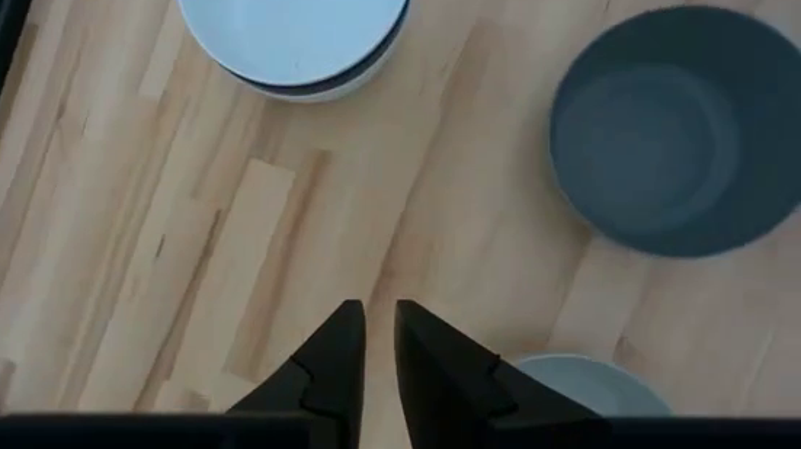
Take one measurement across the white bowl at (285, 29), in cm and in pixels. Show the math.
Actual size ~ 13.0 cm
Edges: (189, 31), (390, 31)
Apparent size = 390 - 189 = 201 px
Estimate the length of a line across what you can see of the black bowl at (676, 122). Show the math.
Actual size ~ 15.8 cm
Edges: (675, 7), (675, 256)
Apparent size = 256 - 7 = 249 px
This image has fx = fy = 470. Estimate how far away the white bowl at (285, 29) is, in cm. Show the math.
Distance from the camera = focal length * actual size / apparent size = 470 * 13.0 / 201 = 30.4 cm
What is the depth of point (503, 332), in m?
0.36
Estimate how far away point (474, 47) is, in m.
0.37
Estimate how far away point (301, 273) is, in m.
0.39
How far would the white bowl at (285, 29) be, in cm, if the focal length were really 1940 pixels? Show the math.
Distance from the camera = focal length * actual size / apparent size = 1940 * 13.0 / 201 = 125.5 cm
